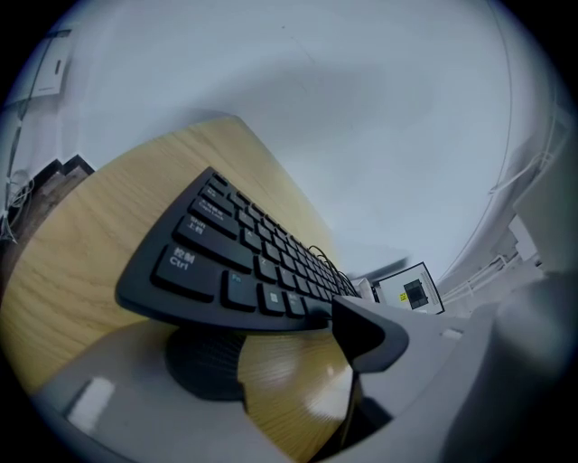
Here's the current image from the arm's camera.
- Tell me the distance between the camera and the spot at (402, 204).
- About 54.0 cm
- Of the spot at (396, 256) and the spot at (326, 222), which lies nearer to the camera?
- The spot at (326, 222)
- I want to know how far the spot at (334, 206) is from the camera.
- About 56.2 cm
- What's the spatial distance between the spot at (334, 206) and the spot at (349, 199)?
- About 7.1 cm
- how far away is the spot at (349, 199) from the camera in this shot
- About 53.1 cm
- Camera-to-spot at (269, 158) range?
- About 34.9 cm
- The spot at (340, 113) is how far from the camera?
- About 29.5 cm
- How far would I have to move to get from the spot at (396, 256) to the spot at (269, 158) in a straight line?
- About 117.2 cm
